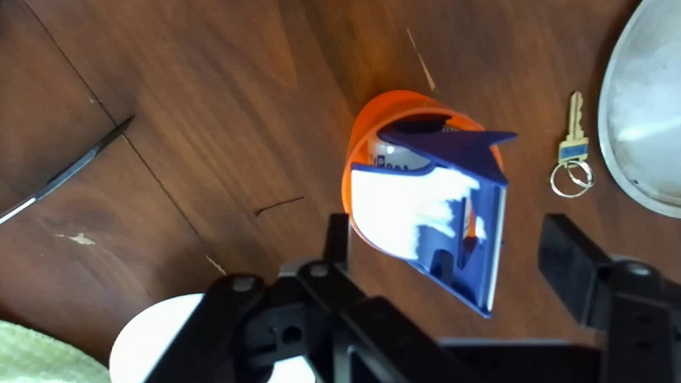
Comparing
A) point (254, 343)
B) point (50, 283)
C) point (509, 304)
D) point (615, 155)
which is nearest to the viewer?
point (254, 343)

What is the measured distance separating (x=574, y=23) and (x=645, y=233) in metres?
0.169

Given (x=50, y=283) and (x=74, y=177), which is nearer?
(x=74, y=177)

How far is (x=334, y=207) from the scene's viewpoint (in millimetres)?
306

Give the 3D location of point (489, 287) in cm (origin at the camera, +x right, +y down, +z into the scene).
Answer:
(5.5, 3.5, 16.9)

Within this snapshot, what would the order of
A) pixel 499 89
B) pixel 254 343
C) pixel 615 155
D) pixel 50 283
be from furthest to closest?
pixel 50 283 → pixel 615 155 → pixel 499 89 → pixel 254 343

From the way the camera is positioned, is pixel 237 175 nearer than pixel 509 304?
Yes

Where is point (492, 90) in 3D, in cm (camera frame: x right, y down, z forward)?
(9.2, -6.2, 27.7)

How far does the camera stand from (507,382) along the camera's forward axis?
0.274 ft

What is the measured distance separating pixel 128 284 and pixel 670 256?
15.53 inches

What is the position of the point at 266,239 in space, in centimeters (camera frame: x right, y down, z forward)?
(-4.9, 3.2, 31.5)

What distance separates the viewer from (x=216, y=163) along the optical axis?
29.0 centimetres

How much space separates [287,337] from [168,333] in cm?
23.5

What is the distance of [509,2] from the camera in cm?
25.5

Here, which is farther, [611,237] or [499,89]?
[611,237]

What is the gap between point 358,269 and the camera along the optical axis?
329 millimetres

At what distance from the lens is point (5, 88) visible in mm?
267

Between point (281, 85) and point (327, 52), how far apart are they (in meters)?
0.033

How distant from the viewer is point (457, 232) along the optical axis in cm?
17.8

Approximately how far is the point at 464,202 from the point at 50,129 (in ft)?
0.797

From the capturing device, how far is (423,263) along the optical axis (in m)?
0.196

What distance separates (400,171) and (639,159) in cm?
21.3

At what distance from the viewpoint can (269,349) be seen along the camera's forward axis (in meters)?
0.116
